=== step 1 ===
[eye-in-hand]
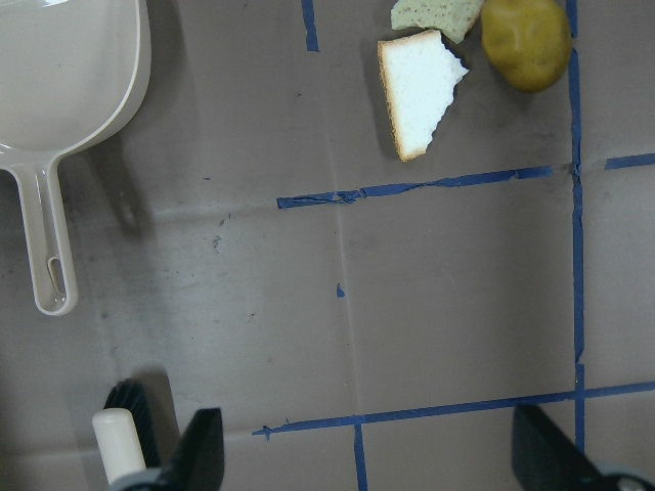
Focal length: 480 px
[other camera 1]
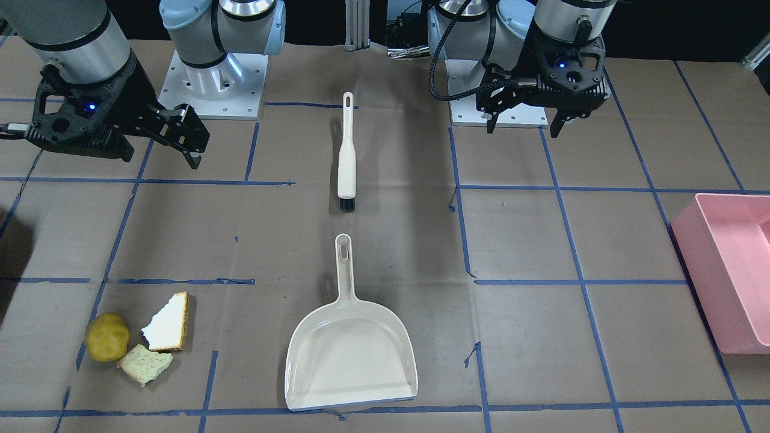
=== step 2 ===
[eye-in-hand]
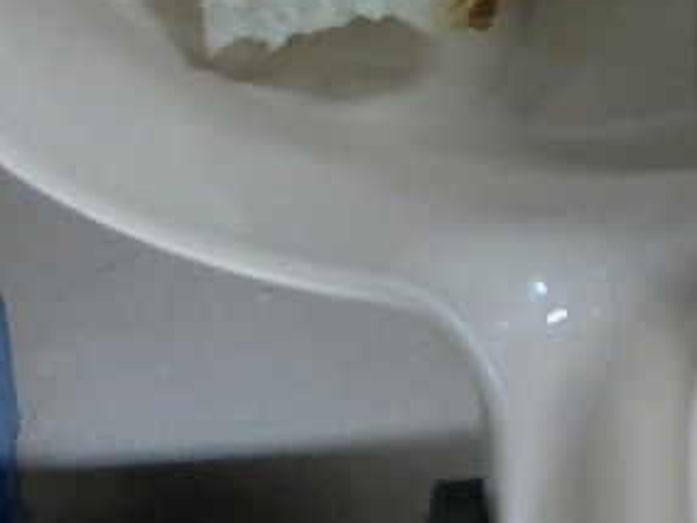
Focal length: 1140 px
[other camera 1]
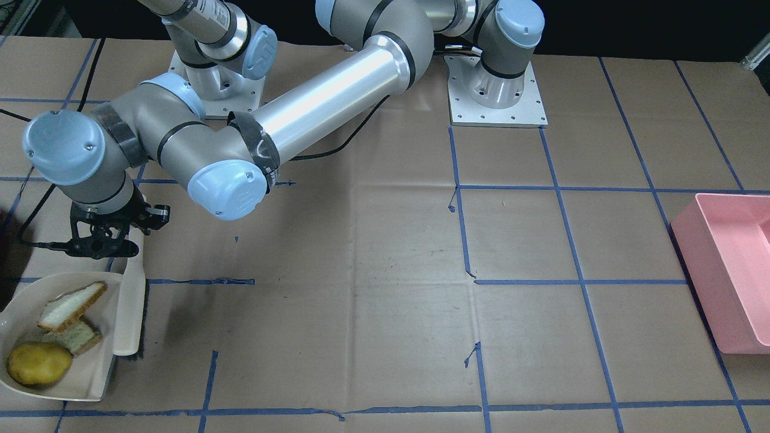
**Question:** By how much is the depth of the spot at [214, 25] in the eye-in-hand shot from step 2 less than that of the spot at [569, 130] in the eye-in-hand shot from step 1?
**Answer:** 25.1 cm

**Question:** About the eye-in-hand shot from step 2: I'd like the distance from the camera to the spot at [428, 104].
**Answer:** 19.6 cm

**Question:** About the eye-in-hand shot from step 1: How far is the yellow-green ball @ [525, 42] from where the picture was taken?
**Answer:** 38.2 cm

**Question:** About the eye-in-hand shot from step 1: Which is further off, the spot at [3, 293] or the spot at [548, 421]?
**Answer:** the spot at [3, 293]

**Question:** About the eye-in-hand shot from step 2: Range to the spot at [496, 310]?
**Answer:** 15.3 cm

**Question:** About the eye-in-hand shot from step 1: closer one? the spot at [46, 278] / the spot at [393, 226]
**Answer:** the spot at [46, 278]

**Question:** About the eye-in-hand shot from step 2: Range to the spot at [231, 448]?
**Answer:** 24.4 cm

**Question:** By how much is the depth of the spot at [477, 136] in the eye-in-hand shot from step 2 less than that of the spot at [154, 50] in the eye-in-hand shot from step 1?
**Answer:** 23.4 cm

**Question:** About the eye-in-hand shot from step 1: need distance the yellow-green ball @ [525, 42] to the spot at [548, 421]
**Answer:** 34.3 cm

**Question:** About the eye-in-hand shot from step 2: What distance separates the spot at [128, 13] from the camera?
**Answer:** 19.7 cm

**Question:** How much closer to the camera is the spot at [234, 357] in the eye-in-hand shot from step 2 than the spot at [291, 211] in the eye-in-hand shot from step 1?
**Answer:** 22.3 cm

